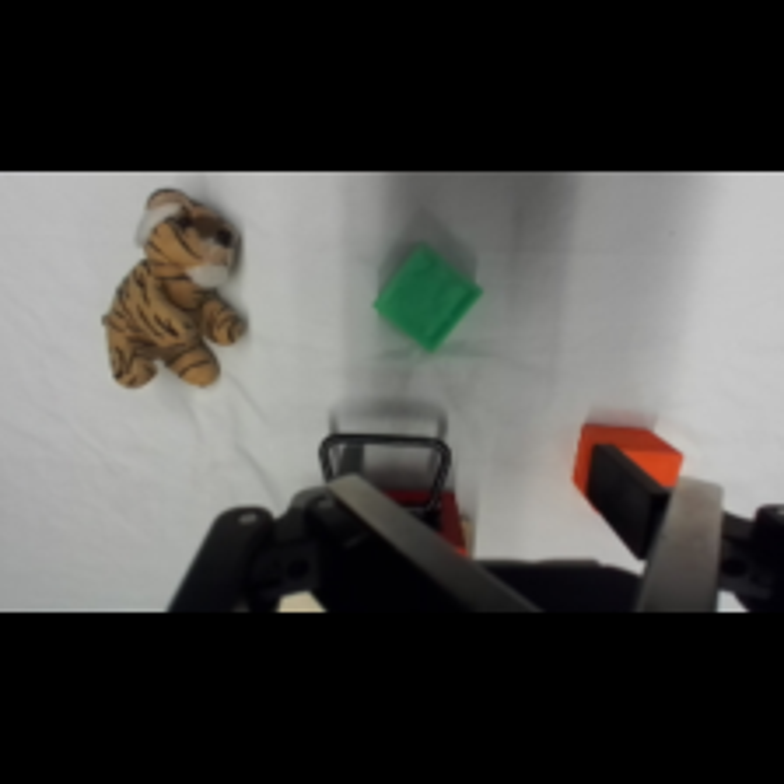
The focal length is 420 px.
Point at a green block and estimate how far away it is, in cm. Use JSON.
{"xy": [425, 295], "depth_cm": 30.9}
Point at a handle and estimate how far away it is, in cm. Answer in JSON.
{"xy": [386, 460], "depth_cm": 38.5}
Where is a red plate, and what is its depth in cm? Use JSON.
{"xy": [442, 519], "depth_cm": 33.8}
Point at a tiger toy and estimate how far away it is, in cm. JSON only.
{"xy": [173, 292], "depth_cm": 30.5}
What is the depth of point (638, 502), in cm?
11.8
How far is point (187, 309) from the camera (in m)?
0.320
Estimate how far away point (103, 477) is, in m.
0.399
